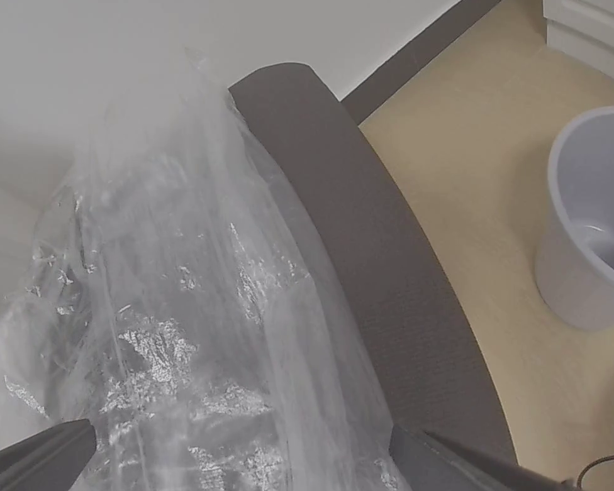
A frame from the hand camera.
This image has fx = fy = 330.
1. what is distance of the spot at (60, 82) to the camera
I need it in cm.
38.7 centimeters
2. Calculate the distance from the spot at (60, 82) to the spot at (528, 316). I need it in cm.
81.7 centimeters
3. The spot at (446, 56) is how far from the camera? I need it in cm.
76.9 centimeters
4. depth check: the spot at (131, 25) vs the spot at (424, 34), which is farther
the spot at (424, 34)
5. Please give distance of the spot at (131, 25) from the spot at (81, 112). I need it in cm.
16.5 centimeters
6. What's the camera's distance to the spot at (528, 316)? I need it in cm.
47.3 centimeters
